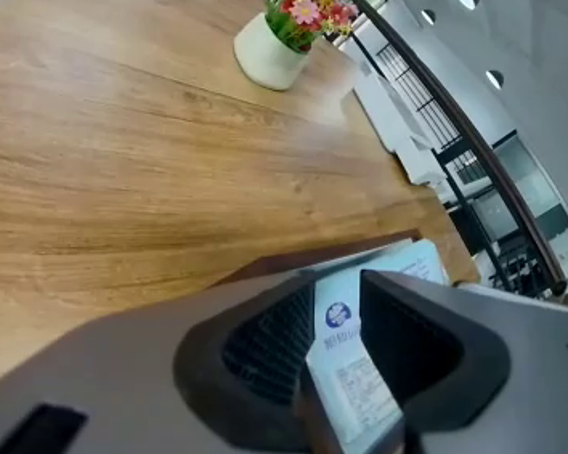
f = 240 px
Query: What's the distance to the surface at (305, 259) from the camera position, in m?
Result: around 0.139 m
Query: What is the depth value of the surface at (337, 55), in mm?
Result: around 708 mm
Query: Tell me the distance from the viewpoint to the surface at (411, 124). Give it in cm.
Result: around 59.3 cm
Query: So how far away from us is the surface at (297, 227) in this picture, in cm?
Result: around 27.5 cm
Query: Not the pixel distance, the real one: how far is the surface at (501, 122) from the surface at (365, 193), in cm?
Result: around 649.5 cm
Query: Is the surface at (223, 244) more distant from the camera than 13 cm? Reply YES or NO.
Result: YES
